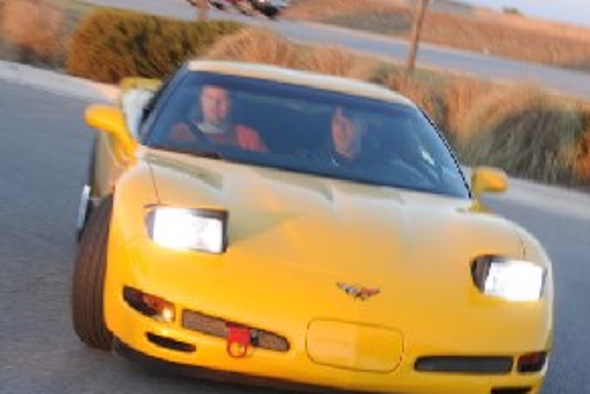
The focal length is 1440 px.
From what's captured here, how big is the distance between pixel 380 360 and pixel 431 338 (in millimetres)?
212

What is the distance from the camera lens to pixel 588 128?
17662 mm

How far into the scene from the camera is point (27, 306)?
6852 millimetres

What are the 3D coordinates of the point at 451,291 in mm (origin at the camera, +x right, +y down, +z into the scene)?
(605, 367, 5550)

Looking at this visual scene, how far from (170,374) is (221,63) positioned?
220 cm

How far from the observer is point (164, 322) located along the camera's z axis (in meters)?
5.39

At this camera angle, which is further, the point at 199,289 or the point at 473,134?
the point at 473,134

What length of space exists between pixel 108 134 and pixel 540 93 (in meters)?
11.9

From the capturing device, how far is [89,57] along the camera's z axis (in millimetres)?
21049

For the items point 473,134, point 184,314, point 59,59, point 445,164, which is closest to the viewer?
point 184,314

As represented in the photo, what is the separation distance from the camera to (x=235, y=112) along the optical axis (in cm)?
685

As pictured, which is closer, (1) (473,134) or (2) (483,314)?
(2) (483,314)

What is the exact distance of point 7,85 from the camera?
19.2 meters

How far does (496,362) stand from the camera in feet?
18.1

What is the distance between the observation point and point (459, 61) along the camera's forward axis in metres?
42.2

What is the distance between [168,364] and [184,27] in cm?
1613

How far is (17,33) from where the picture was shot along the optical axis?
22.4 metres

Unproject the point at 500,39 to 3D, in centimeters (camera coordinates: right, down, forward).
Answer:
(818, -629, 5733)

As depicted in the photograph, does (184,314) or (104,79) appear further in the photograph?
(104,79)

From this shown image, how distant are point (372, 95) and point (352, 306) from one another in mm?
2094

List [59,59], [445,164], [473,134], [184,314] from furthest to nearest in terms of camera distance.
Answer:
[59,59], [473,134], [445,164], [184,314]

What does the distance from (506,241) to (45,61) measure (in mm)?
17215

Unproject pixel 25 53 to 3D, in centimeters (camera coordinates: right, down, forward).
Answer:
(-413, -220, 2247)
